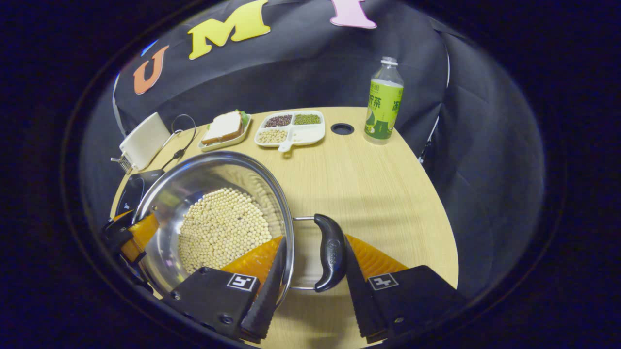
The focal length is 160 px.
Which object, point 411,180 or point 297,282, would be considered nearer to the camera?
point 297,282

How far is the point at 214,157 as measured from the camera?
0.192 meters

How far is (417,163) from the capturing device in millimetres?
262

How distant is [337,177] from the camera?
259mm

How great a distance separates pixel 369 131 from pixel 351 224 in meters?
0.219

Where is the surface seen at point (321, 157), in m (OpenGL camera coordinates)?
(0.020, 0.044, -0.296)

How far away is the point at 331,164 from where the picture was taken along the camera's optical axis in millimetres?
282

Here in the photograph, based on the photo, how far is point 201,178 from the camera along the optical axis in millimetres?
204

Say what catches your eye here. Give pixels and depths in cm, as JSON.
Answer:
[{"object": "pot", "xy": [194, 179], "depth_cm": 20.0}]

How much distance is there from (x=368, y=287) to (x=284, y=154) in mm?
294

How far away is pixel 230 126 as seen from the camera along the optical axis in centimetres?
34.9

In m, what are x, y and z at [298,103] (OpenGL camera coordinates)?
(-0.051, 0.333, -0.548)

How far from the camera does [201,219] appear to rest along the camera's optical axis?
193 mm

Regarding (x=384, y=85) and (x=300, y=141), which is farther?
(x=300, y=141)

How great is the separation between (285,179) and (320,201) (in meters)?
0.079

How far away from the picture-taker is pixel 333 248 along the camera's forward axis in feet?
0.363

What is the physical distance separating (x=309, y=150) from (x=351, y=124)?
16.0cm
